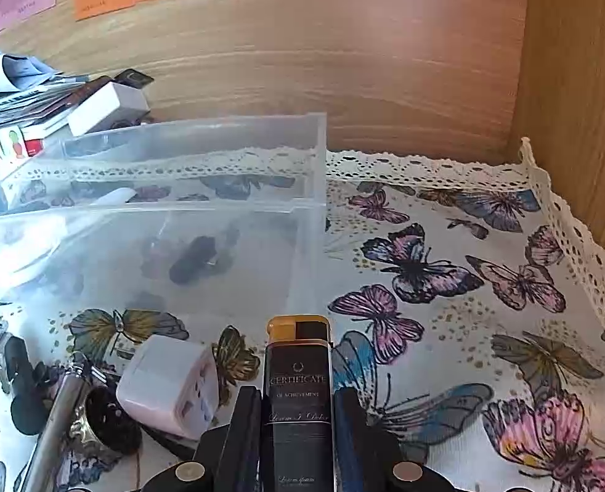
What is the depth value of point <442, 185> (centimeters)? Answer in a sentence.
Looking through the camera, point <442, 185> is about 33.8 centimeters away.

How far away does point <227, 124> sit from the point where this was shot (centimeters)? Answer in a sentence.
Point <227, 124> sits 29.8 centimeters from the camera.

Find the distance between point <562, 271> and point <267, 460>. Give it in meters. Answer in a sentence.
Going straight from point <562, 271> to point <267, 460> covers 0.257 meters.

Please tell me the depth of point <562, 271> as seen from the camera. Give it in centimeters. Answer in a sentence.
The range from the camera to point <562, 271> is 23.9 centimeters.

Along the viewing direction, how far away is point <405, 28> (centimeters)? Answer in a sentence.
Relative to the camera, point <405, 28> sits at a depth of 34.5 centimeters.

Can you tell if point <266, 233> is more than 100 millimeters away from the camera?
yes

